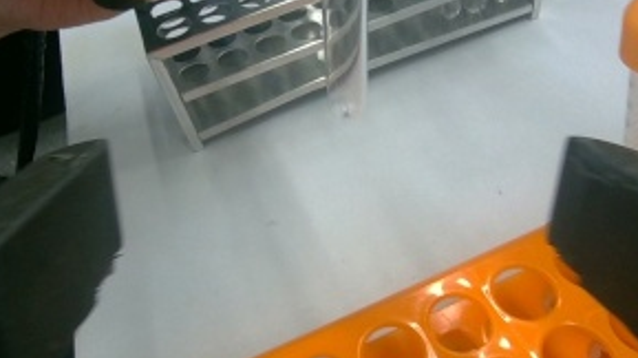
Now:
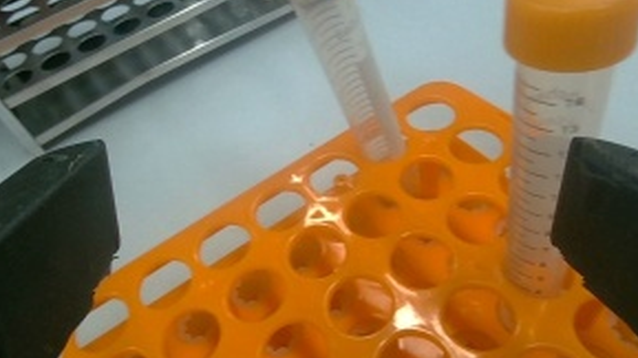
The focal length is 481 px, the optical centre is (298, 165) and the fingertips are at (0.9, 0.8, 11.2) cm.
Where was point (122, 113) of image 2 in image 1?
[285, 119]
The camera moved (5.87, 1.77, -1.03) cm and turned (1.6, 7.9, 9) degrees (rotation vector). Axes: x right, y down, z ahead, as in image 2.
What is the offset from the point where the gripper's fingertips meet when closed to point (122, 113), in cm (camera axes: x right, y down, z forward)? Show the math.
Same point in image 1: (285, 119)
Lens distortion: small
Without the rotation = (285, 119) rotated by (-1.6, -7.9, -9) degrees = (212, 140)
Parallax in x = 212 - 122 = 90 px
Pixels from centre = 212 - 298 = -86 px
Depth = (focal length × move right - pixels from centre × move ahead) / parallax = (481 × 5.87 - (-86) × (-1.03)) / 90 = (2823.47 - 88.58) / 90 = 2734.89 / 90 = 30.4 cm
Right of the camera = (x - centre x) × depth / focal length = (122 - 298) × 30.4 / 481 = -11.1 cm
Down from the camera = (y - centre y) × depth / focal length = (113 - 165) × 30.4 / 481 = -3.3 cm
From the fingertips = (right, down, depth) - fingertips = (-11.1, -3.3, 30.4) - (0.9, 0.8, 11.2) = (-12.0, -4.1, 19.2) cm
Between the fingers? no
